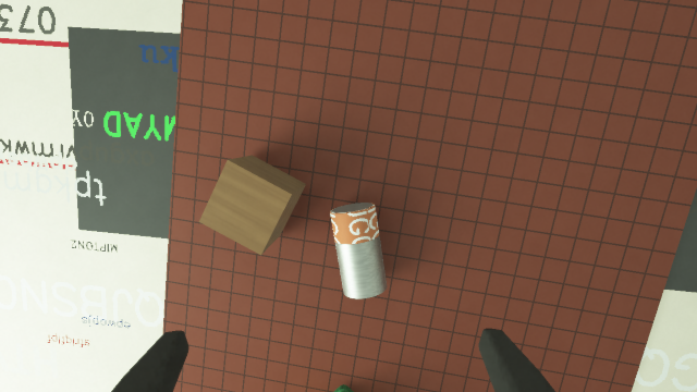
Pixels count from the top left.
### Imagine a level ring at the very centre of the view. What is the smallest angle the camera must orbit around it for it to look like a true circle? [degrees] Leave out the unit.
11

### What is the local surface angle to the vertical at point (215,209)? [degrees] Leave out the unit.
90

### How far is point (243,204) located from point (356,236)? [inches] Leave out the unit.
2.4

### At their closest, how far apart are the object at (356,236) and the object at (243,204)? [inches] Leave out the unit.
0.8

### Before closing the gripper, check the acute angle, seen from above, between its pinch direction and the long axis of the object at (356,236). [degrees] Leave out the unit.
80

